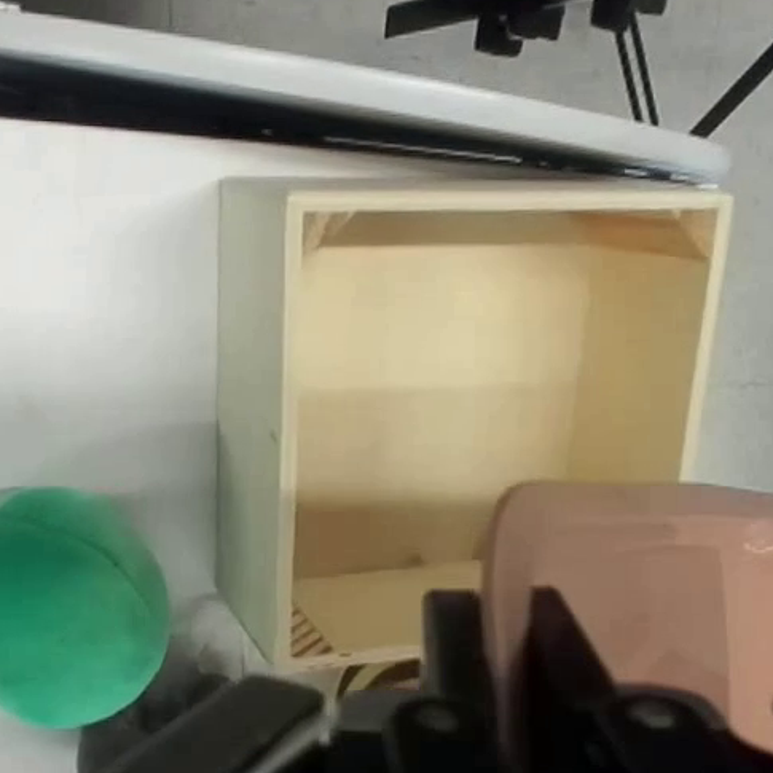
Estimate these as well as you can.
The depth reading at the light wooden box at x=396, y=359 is 38.0 centimeters.
